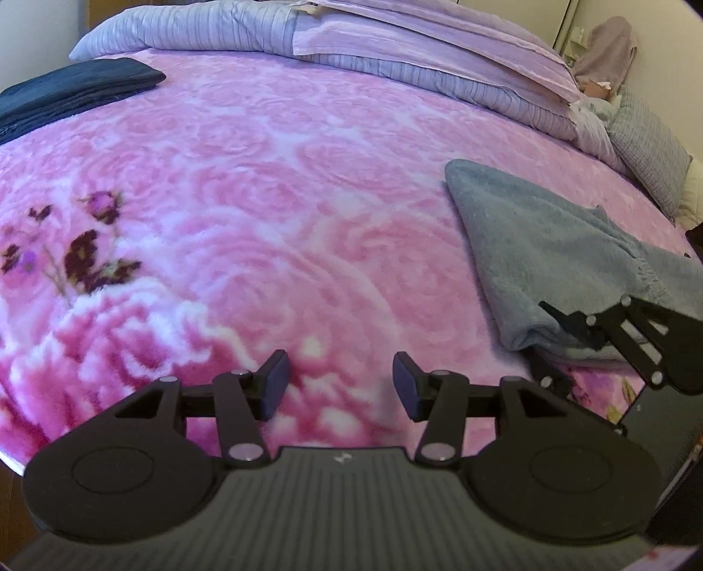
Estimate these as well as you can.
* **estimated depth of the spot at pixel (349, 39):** 56 cm.
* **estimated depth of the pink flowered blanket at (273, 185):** 27 cm.
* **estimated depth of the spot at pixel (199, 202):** 23 cm.
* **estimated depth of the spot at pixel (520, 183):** 32 cm.
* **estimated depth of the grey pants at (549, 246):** 27 cm.
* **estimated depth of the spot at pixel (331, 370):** 17 cm.
